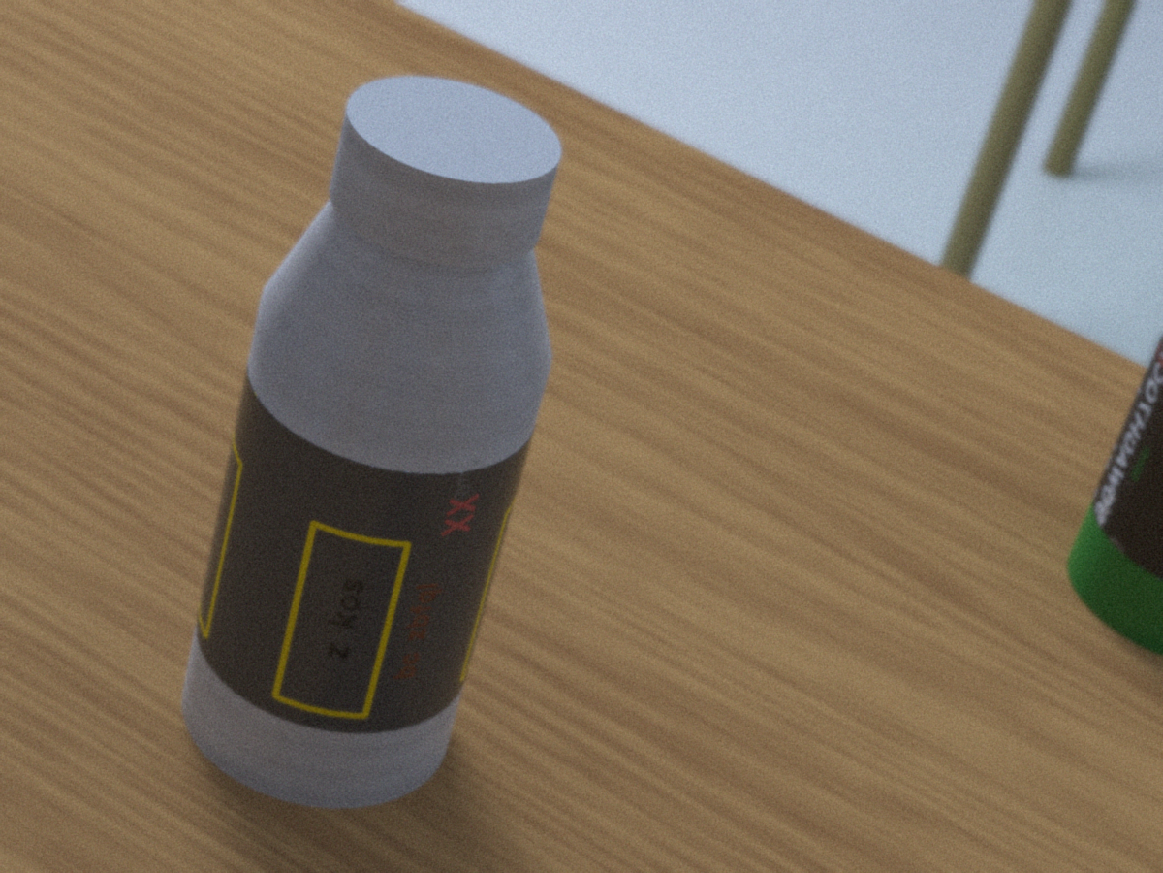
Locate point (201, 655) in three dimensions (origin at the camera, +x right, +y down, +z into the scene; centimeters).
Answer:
(-5.8, 3.3, 38.5)

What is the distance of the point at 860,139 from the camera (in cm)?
223.7

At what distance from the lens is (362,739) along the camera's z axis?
37.9cm

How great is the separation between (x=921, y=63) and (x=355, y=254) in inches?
83.79

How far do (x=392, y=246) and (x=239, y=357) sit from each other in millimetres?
149

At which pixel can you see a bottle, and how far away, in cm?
[377,452], 35.0 cm

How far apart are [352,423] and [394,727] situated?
55 millimetres

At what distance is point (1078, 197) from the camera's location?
7.366ft

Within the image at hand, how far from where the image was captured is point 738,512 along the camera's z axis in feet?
1.58

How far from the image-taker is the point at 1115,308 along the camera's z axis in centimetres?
207.7

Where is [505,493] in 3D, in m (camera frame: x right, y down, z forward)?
(-0.011, 0.008, 0.367)

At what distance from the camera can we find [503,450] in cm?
35.9

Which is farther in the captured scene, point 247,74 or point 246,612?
point 247,74

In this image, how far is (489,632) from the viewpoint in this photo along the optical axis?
0.43 metres

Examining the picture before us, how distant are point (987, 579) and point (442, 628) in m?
0.15

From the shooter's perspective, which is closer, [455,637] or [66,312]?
[455,637]

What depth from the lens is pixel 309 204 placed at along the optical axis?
0.54 meters

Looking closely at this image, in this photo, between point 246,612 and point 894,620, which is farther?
point 894,620
